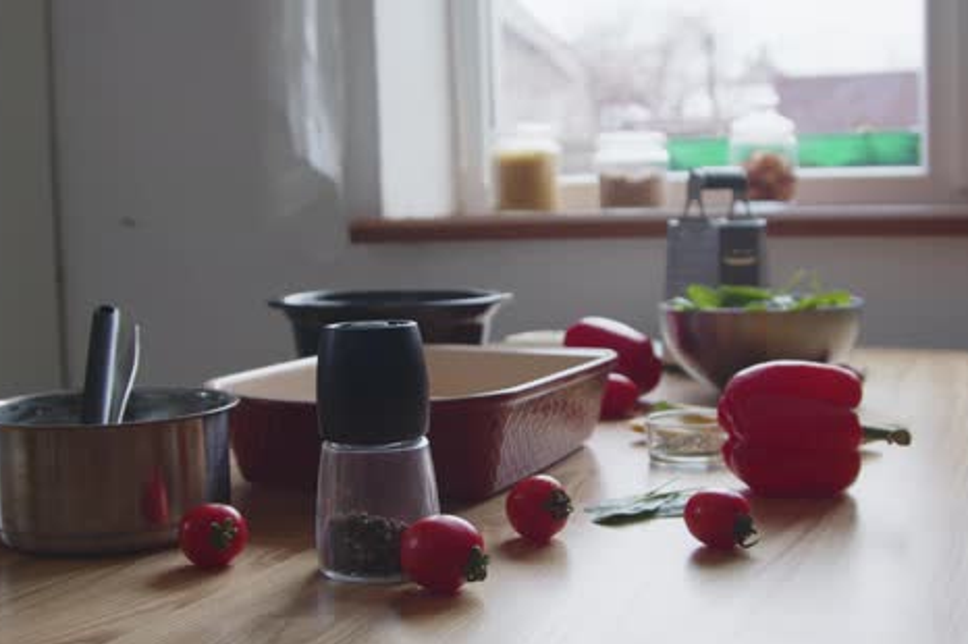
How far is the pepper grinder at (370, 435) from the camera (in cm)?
75.5
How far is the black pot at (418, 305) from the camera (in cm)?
130.0
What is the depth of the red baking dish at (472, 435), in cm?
98.9
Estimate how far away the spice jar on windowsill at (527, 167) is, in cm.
241.0
